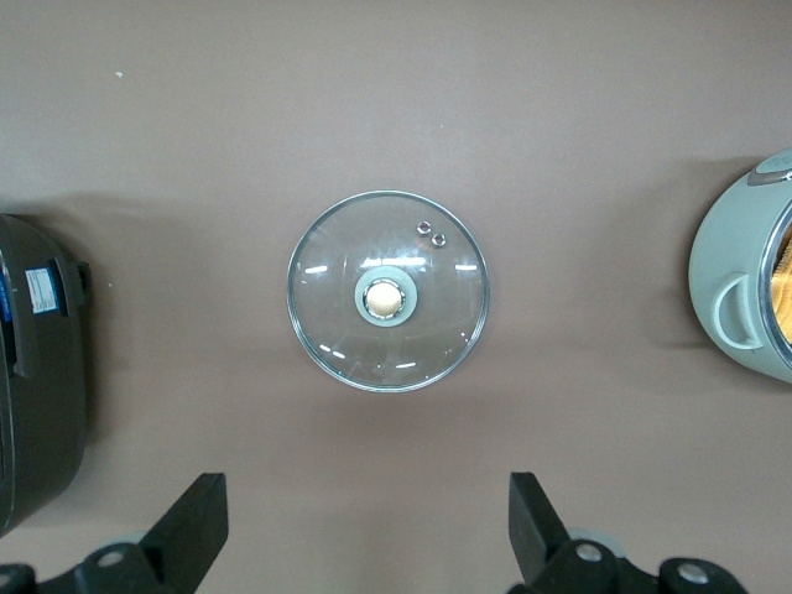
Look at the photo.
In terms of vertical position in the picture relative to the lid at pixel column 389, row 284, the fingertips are further down.
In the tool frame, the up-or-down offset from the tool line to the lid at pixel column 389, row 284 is 5.0 centimetres up.
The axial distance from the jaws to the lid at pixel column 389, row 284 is 36.8 centimetres.
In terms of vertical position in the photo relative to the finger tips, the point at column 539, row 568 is further down.
